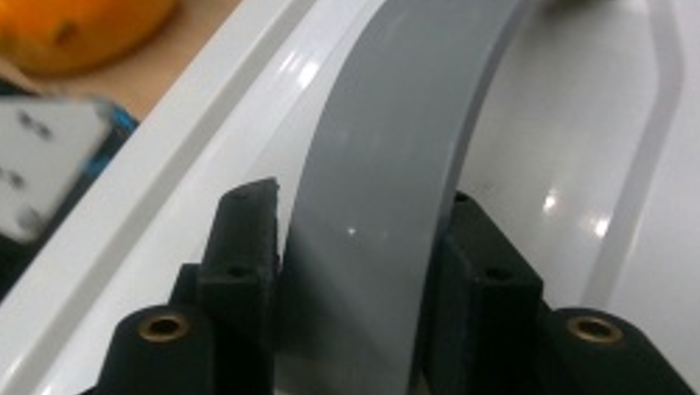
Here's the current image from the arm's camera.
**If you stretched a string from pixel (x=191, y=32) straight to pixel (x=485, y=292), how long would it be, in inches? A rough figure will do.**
15 in

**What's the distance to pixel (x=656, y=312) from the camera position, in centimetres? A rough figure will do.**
12 cm

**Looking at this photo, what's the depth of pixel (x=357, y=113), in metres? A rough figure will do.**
0.10 m

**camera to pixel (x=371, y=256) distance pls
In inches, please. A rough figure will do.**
4 in

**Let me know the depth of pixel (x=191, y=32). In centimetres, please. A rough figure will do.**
42 cm

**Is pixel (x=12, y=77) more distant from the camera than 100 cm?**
no

